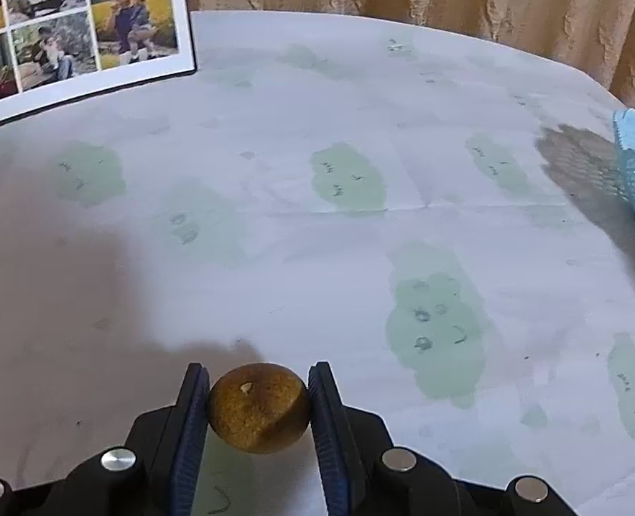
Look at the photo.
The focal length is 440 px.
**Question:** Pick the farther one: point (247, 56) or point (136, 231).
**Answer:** point (247, 56)

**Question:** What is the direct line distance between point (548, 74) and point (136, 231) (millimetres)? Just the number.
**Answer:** 548

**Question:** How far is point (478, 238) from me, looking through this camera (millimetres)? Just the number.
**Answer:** 234

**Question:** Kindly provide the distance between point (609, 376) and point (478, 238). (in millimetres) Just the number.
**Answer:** 105

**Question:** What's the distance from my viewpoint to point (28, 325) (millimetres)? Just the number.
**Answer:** 154

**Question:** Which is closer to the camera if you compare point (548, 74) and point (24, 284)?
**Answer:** point (24, 284)

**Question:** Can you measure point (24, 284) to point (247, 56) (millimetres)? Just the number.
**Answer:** 291

